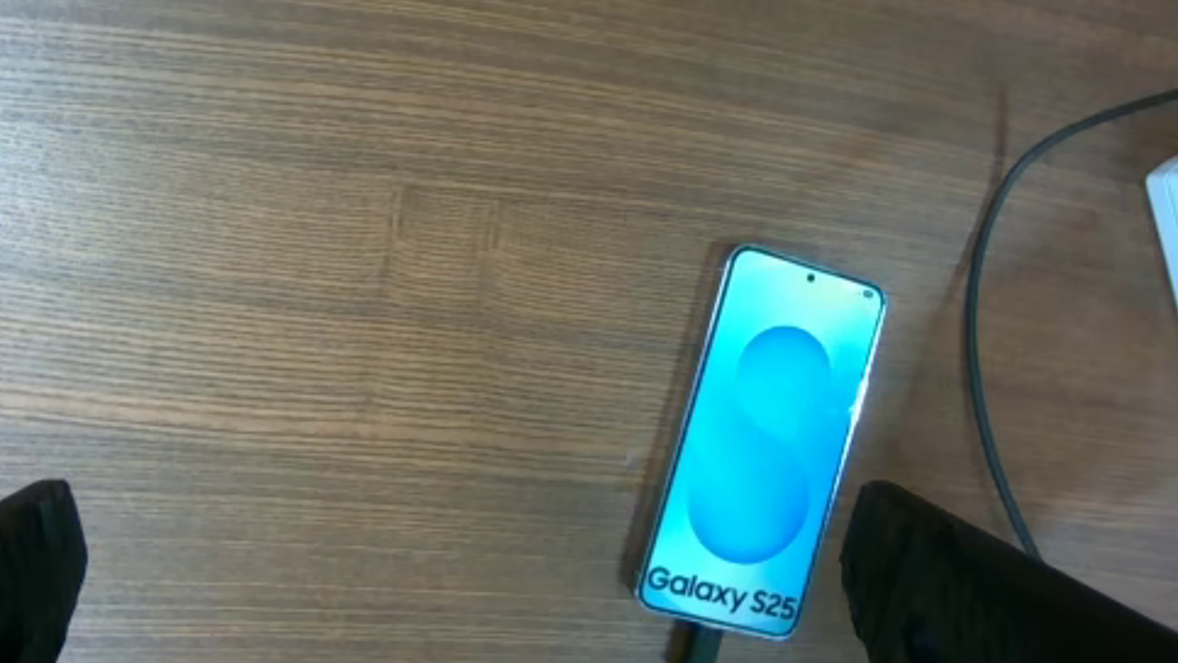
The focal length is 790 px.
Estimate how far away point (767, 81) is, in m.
0.318
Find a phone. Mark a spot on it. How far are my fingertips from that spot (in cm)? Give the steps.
Where the fingertips would meet: pixel (464, 523), depth ≈ 9.5 cm
Phone: pixel (776, 398), depth ≈ 31.0 cm
Forward = object depth − fingertip depth = 31.0 − 9.5 = 21.5 cm
Right of the fingertips ≈ 12.1 cm
Down from the fingertips ≈ 2.7 cm
Distance = √(forward² + right² + down²) = √(21.5² + 12.1² + 2.7²) = 24.8 cm
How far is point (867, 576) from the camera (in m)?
0.091
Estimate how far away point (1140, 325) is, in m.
0.352
